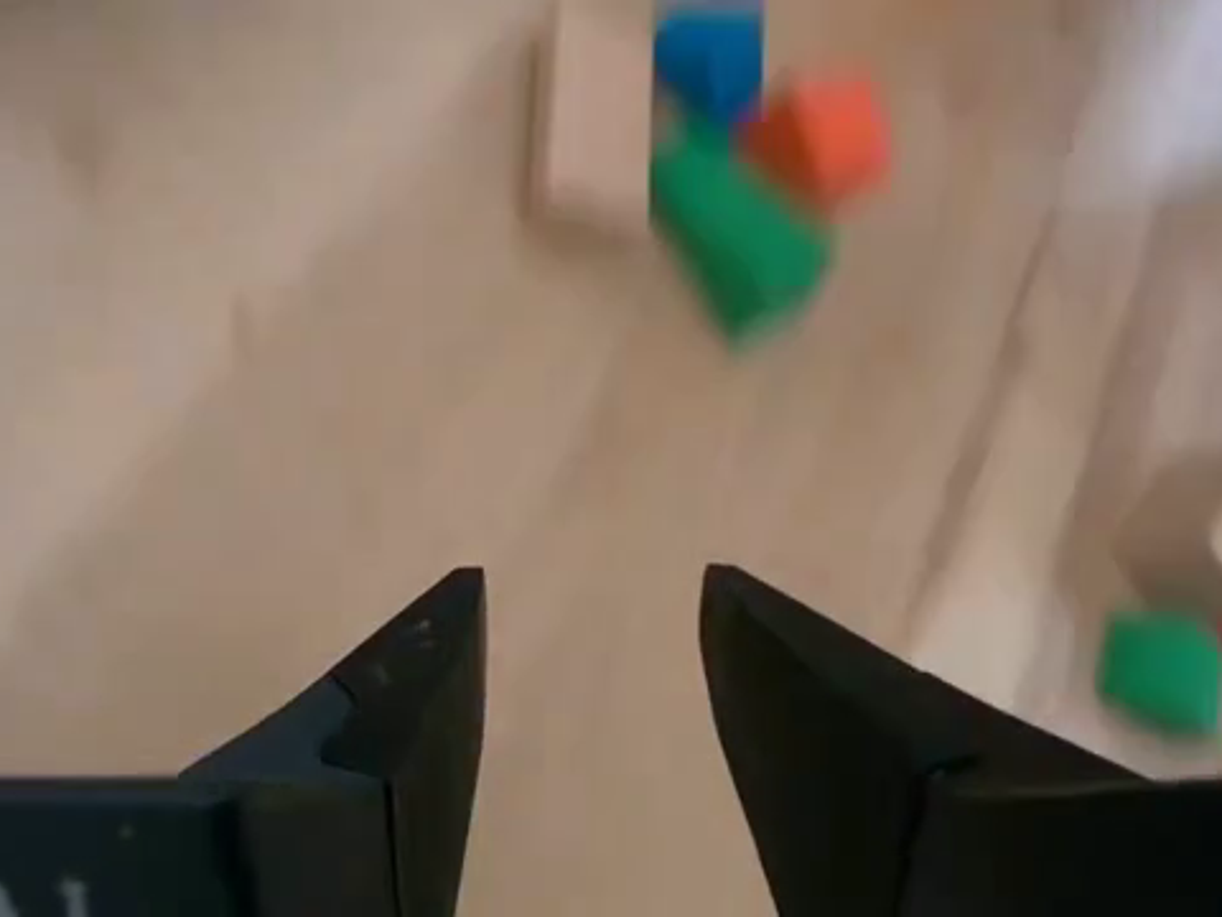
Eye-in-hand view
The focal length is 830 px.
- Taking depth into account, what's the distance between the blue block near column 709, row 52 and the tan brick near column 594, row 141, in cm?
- about 5 centimetres
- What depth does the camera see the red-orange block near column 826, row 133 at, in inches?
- about 9 inches
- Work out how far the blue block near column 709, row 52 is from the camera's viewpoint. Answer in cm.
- about 23 centimetres
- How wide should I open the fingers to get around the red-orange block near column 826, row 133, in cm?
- about 4 centimetres
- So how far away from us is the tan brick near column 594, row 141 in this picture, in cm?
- about 20 centimetres
